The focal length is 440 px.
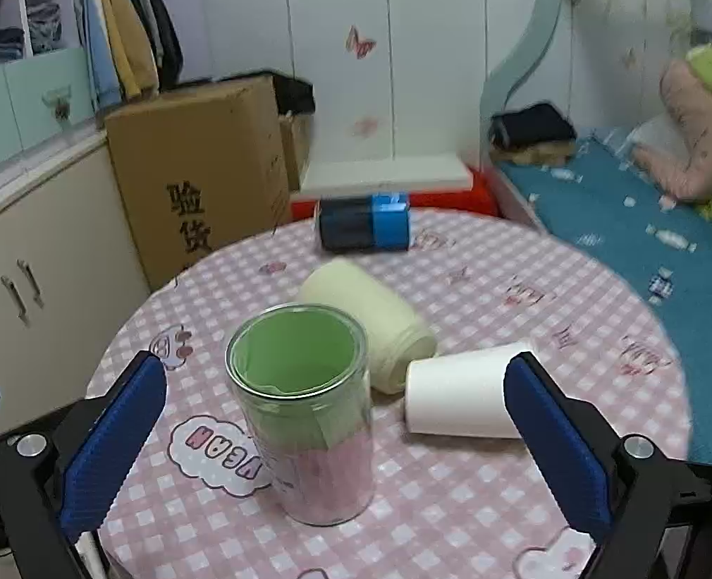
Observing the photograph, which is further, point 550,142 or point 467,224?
point 550,142

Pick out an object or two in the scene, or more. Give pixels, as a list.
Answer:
- blue band (391, 224)

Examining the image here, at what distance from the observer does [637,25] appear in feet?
4.453

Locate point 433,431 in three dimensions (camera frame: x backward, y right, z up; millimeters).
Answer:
(-283, 53, -97)

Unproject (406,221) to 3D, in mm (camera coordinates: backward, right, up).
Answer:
(-493, 58, 78)

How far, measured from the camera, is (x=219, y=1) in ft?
4.548

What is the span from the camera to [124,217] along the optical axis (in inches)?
46.06

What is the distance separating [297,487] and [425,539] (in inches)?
3.55

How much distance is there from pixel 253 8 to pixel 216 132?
2.650 feet

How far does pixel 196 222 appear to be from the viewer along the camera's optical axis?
1.169 m

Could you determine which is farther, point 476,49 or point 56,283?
point 476,49

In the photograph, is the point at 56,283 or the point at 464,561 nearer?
the point at 464,561

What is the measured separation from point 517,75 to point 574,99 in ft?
0.973

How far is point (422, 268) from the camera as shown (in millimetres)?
492

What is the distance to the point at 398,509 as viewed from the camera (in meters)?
0.258

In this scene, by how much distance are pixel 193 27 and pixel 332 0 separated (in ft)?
1.841

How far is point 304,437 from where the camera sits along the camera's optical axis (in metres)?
0.196

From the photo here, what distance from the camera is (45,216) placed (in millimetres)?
818
